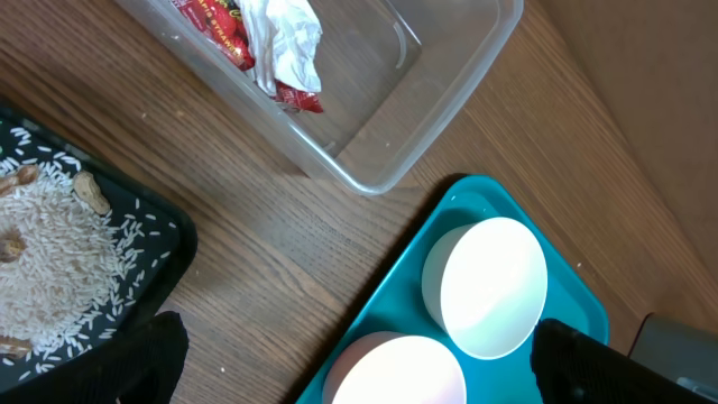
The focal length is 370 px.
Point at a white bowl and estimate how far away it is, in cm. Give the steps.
Pixel: (395, 368)
Edges: (331, 368), (460, 368)
Apparent span = 460 - 331 = 129 px
True span ≈ 10.3 cm
Distance = focal length × true span / apparent span = 370 × 10.3 / 129 = 29.5 cm
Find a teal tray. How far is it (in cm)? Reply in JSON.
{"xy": [477, 201], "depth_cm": 35.2}
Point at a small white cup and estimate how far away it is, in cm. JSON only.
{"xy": [485, 276], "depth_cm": 34.3}
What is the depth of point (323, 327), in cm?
29.3
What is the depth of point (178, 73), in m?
0.243
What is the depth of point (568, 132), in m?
0.413
